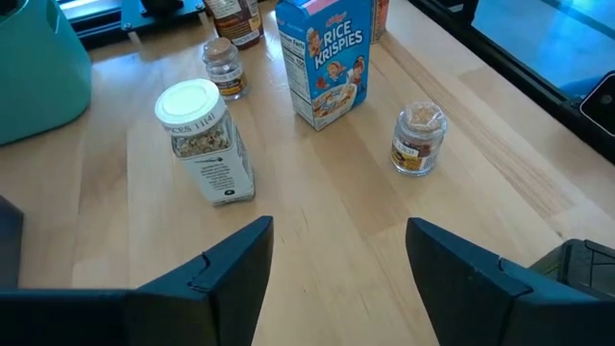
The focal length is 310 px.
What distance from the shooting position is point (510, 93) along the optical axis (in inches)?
13.18

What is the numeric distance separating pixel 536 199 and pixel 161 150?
0.361 meters

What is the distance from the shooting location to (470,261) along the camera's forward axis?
0.232ft

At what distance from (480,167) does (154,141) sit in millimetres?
335

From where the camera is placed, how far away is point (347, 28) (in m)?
0.265

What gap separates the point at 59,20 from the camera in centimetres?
34.2

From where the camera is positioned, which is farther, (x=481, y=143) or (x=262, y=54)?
(x=262, y=54)

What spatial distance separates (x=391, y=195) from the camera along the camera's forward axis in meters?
0.275

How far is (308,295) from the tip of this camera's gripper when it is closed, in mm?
141

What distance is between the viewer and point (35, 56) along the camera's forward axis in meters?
0.307

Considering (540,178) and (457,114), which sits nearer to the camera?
(540,178)

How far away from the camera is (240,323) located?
2.94 inches

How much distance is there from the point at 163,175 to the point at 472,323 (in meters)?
0.307

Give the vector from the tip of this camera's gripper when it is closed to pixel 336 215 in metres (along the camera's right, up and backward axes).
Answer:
(0.013, -0.015, -0.159)

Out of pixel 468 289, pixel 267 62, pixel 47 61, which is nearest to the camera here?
pixel 468 289

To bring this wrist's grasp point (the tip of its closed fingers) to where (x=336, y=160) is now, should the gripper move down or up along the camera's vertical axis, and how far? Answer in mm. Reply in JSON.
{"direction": "up", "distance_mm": 35}

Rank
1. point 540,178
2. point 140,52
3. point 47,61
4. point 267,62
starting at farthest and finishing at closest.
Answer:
point 140,52 → point 267,62 → point 47,61 → point 540,178

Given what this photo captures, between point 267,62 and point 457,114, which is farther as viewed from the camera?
point 267,62

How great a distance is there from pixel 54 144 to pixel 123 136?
83 mm

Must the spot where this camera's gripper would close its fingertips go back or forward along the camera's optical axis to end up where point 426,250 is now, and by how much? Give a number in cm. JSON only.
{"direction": "back", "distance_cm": 2.0}

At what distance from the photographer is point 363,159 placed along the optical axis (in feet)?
0.989

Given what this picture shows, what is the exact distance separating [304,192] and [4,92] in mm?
318

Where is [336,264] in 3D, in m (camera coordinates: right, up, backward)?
(0.021, -0.069, -0.243)

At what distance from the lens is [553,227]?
0.801 ft

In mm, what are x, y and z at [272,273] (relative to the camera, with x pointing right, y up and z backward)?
(-30, -77, -244)

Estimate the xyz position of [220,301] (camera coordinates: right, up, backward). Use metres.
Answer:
(-0.018, -0.025, -0.062)

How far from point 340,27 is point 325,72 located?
0.128 feet
